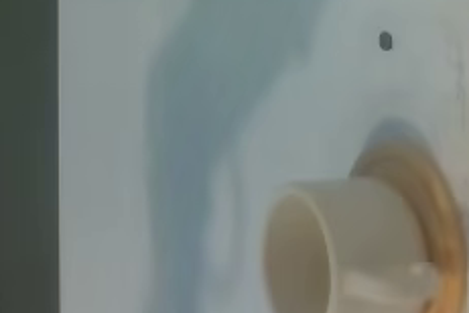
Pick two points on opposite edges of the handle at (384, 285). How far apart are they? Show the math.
Physical size ~ 3.1 cm
Edge pixels: (341, 290), (438, 280)
Size in pixels = sqrt((438 - 341)**2 + (290 - 280)**2) = 98 px
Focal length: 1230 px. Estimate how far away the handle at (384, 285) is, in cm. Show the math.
Depth = focal length * physical size / size in pixels = 1230 * 3.1 / 98 = 38.9 cm
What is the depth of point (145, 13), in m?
0.64
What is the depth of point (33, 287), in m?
1.11
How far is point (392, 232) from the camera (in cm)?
39.4
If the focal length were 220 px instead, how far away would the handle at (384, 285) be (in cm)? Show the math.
Depth = focal length * physical size / size in pixels = 220 * 3.1 / 98 = 7.0 cm
